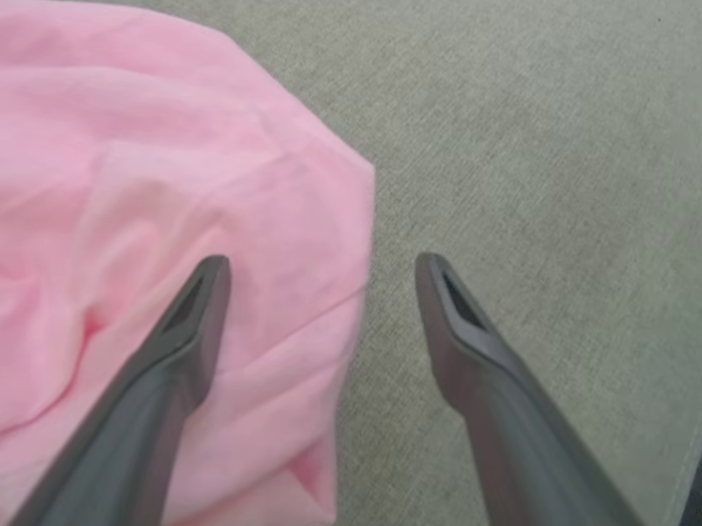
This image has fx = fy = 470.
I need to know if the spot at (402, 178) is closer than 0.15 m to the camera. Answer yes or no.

No

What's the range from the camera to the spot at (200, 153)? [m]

From the lens, the spot at (200, 153) is about 0.135 m away.

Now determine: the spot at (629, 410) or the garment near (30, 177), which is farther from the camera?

Looking at the spot at (629, 410) and the garment near (30, 177), the one further back is the spot at (629, 410).

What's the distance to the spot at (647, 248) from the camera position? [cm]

From the viewpoint of this photo, the spot at (647, 248) is 20.8 cm away.

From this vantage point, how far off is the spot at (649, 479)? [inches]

From where the picture was taken, the spot at (649, 479) is about 6.5 in away.

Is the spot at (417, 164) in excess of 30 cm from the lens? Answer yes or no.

No

